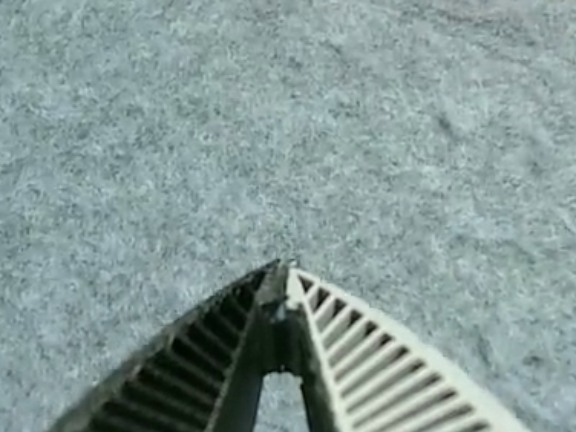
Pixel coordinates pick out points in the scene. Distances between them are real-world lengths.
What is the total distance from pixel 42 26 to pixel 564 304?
0.672ft

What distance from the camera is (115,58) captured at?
245mm

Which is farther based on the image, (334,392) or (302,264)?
(302,264)

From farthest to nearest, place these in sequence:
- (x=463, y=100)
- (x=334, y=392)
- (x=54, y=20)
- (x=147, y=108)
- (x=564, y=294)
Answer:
(x=54, y=20), (x=147, y=108), (x=463, y=100), (x=564, y=294), (x=334, y=392)

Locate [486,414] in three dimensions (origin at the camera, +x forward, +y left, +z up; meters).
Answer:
(0.089, -0.025, -0.025)

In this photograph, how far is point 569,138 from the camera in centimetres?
19.4

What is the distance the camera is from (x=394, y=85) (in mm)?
215

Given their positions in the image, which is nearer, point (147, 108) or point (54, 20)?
point (147, 108)

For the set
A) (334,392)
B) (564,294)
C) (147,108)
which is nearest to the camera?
(334,392)

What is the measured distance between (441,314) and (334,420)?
94 millimetres

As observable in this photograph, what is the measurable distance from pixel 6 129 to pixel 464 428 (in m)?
0.202

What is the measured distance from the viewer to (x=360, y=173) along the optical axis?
20.4cm

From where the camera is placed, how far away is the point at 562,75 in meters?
0.203

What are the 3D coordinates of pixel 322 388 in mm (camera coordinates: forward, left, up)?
(102, -5, -25)

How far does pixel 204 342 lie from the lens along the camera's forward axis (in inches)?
4.33

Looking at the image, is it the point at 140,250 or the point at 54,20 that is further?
the point at 54,20

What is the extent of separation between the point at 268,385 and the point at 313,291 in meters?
0.070

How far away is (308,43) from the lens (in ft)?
0.752

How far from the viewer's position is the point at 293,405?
18.1 centimetres

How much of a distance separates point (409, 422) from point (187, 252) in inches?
4.92

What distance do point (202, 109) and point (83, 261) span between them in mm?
61

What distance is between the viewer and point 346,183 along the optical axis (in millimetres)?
204

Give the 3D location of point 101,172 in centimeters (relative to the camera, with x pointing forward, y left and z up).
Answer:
(22.5, 6.0, 1.4)
